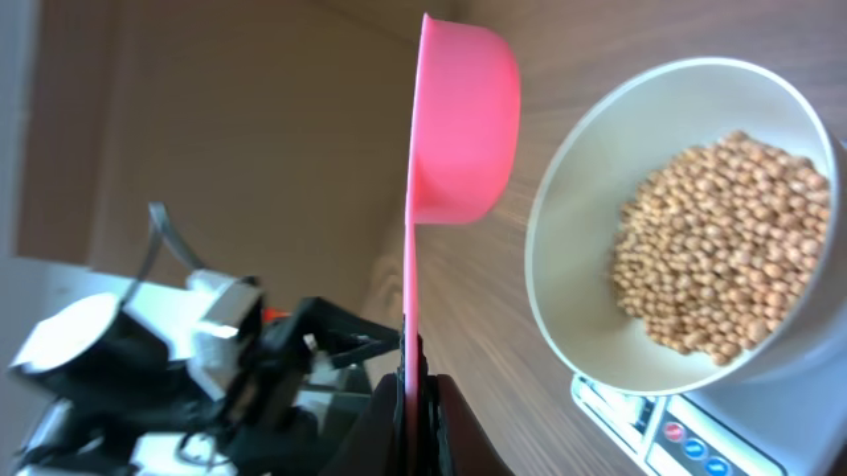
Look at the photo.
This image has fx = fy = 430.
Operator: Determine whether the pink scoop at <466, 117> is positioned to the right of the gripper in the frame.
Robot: yes
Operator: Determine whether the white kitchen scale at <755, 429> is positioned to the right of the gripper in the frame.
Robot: yes
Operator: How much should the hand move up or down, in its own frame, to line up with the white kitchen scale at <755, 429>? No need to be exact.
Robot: 11cm down
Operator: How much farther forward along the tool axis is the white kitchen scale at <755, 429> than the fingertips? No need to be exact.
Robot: 9cm
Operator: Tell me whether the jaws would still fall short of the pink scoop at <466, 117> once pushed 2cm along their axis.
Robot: yes
